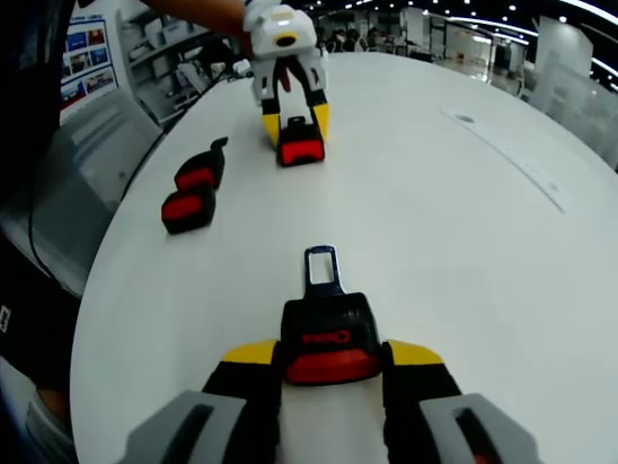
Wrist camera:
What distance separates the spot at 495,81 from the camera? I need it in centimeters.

approximately 318.9 centimeters

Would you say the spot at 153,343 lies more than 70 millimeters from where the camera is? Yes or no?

yes

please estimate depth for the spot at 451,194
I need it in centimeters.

approximately 20.0 centimeters

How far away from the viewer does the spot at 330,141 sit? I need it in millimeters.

approximately 294 millimeters

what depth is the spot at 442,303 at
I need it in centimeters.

approximately 13.2 centimeters

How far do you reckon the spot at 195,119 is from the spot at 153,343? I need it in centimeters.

approximately 54.9 centimeters

